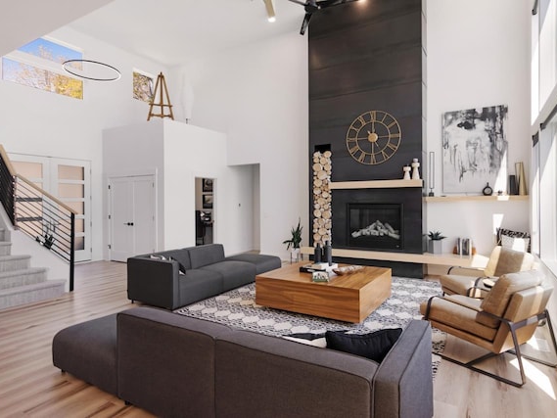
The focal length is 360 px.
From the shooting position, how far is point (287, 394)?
1.59 metres

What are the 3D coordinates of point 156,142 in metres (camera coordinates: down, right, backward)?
(-1.37, -2.53, -7.28)

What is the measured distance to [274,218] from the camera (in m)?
8.22

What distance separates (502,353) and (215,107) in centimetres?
791

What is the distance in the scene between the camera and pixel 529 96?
5.69 metres

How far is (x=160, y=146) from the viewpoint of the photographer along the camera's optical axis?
7.23 metres

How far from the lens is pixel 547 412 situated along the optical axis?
7.46 feet

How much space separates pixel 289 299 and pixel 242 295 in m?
1.04

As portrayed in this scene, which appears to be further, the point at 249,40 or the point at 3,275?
the point at 249,40

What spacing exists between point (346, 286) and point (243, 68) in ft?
22.0

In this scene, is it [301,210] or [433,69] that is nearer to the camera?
[433,69]

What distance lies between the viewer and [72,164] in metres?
7.57

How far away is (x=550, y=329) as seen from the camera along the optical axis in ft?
9.56

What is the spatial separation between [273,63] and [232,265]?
5170mm

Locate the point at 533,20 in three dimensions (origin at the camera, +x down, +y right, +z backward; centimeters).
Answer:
(-279, 377, -532)

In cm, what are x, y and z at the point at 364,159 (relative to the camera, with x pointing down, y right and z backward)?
(-91, 157, -653)

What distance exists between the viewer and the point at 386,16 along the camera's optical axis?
6.31 m

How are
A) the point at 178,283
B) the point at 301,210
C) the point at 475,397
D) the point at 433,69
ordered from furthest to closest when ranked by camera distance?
the point at 301,210, the point at 433,69, the point at 178,283, the point at 475,397

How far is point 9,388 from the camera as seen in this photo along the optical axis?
98.0 inches

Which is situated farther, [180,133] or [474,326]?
[180,133]

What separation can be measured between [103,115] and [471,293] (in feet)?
26.4

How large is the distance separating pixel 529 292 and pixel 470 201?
3.78m

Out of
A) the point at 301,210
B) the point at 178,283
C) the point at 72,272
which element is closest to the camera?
the point at 178,283
